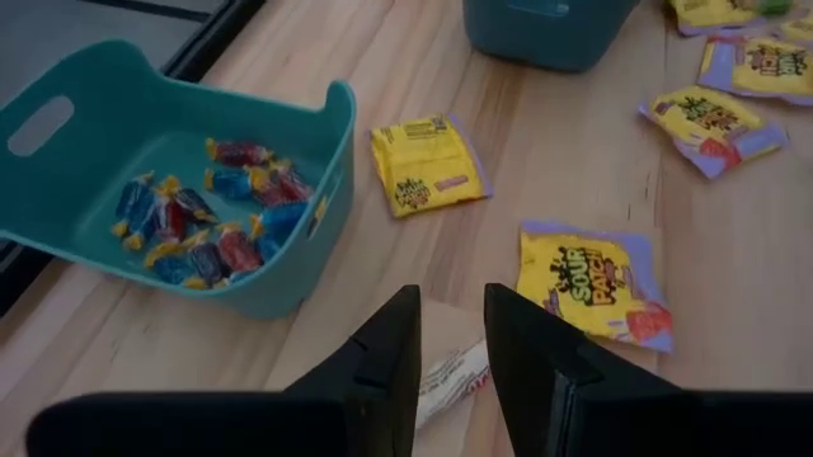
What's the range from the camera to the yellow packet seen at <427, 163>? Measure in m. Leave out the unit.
0.292
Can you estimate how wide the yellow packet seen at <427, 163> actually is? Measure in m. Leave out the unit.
0.072
